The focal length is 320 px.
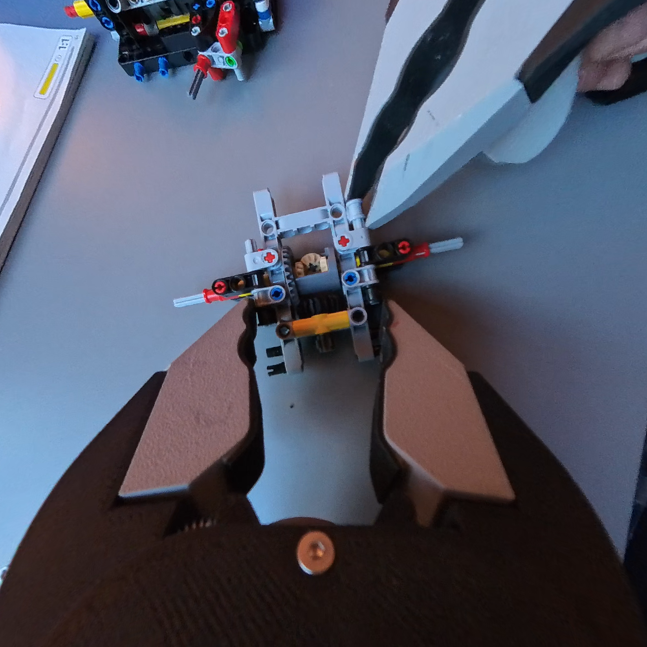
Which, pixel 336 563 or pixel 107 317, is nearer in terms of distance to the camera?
pixel 336 563

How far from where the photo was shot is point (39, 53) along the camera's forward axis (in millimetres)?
206

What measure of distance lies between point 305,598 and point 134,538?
3.2cm

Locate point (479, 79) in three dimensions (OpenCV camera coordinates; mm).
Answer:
(46, -72, 97)

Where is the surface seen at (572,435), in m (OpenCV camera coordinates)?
(0.106, 0.048, 0.135)

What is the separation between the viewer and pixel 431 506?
0.064 metres

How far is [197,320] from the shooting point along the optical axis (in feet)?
0.538

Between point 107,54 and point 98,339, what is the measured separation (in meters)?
0.185

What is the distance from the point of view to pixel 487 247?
0.156m

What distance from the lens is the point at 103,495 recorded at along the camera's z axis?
6.0 centimetres

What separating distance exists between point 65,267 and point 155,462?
0.170 metres

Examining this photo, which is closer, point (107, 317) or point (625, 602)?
point (625, 602)

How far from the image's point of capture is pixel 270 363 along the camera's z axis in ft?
0.511

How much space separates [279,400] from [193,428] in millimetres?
80

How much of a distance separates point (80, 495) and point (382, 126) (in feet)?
0.481

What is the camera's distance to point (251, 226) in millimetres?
171

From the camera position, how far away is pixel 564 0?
8.3cm

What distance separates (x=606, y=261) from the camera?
148mm

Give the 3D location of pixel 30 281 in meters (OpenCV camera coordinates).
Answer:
(-0.168, -0.023, 0.179)

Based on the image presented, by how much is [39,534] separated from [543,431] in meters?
0.167
